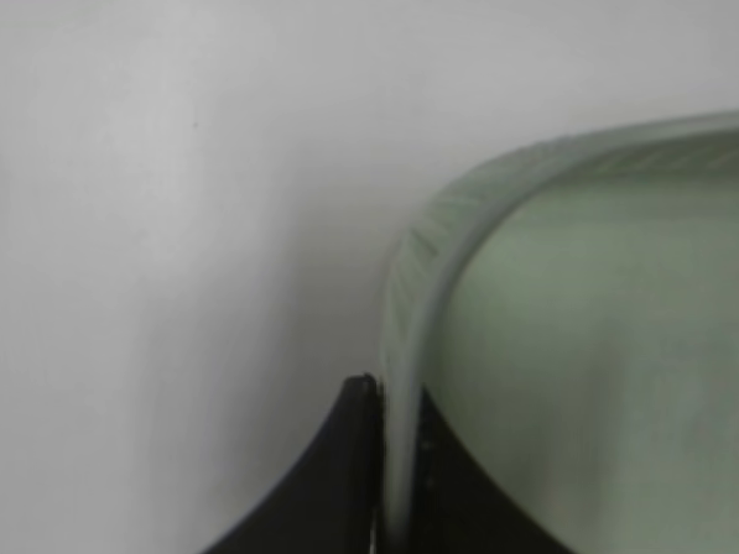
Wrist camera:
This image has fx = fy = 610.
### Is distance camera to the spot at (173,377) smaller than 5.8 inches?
No.

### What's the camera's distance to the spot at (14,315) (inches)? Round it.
Roughly 8 inches.

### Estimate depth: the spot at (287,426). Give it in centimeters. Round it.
Roughly 22 centimeters.

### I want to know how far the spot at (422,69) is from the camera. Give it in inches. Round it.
Roughly 8 inches.

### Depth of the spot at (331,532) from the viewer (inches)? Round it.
Roughly 3 inches.

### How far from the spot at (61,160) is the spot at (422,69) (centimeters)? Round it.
Roughly 12 centimeters.

